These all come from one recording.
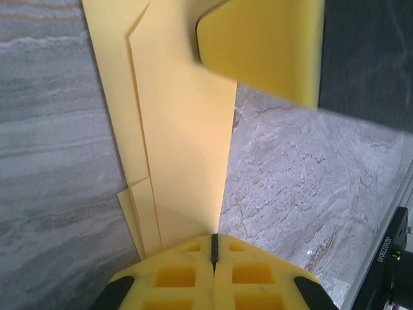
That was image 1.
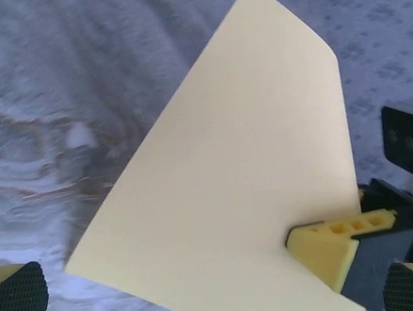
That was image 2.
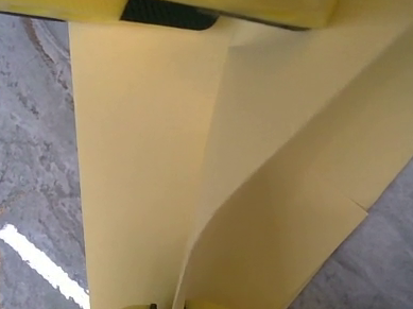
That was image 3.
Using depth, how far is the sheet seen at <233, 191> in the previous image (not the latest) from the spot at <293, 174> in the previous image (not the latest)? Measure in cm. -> 3.7 cm.
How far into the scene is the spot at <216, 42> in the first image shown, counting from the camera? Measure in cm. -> 7.3 cm.
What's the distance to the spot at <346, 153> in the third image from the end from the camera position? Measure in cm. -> 19.2 cm.
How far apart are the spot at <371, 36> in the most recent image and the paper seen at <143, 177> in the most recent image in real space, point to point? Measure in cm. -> 6.0 cm.
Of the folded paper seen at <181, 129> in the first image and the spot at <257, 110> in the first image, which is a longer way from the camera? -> The spot at <257, 110> in the first image.
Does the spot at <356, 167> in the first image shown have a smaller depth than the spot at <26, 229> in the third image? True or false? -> False.
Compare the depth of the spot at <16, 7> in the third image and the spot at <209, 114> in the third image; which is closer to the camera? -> The spot at <16, 7> in the third image.
